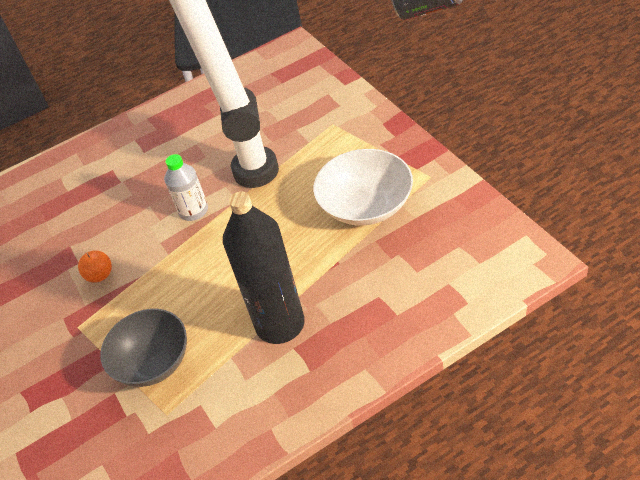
farther from viewpoint the bowl at x=363, y=186 vs the spot at x=629, y=63: spot at x=629, y=63
the bottle at x=185, y=189 depth (meters): 1.45
Euclidean distance the spot at x=179, y=326 to the bottle at x=185, y=189 (meters): 0.29
the spot at x=205, y=201 depth value (meters): 1.52
depth at the spot at x=388, y=194 (meters): 1.48
additional distance the spot at x=569, y=147 beyond the spot at x=179, y=326 (meters): 1.37
line length the bowl at x=363, y=186 to the spot at x=263, y=89 (meters): 0.41
estimated depth of the spot at x=263, y=89 (meters): 1.76
